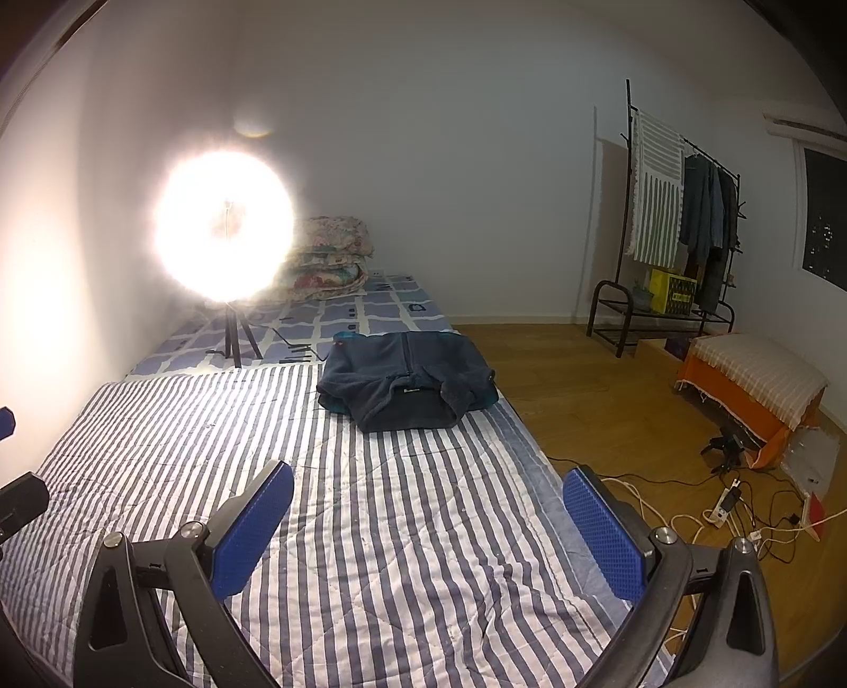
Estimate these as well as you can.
Of the two, the tripod and the striped quilt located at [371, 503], which one is farther back? -> The tripod is more distant.
Give the 3D distance separating the dark blue fleece jacket located at [411, 384] and the striped quilt. -> Best guess: 8.3 inches.
Length of the dark blue fleece jacket? -> Somewhere around 12.0 inches.
